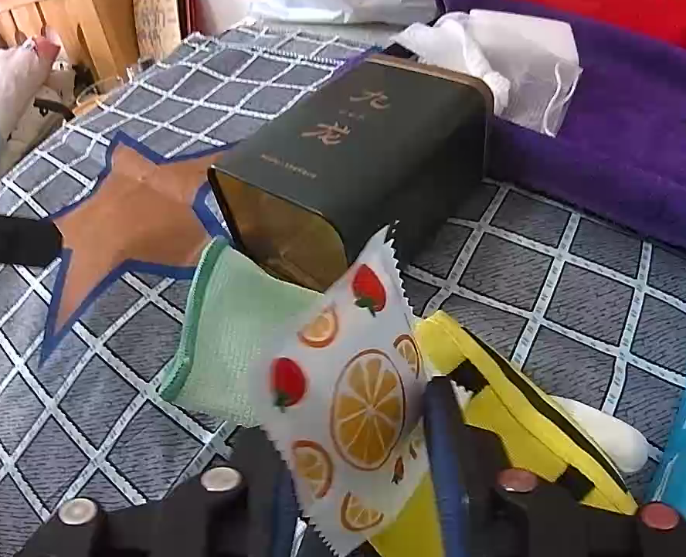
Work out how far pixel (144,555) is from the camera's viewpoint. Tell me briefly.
6.6 cm or so.
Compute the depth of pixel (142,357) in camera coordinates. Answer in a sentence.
It's 20.7 cm away.
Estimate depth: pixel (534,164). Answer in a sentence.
That's 22.9 cm.
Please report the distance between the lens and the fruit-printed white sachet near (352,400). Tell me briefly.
About 10.0 cm.
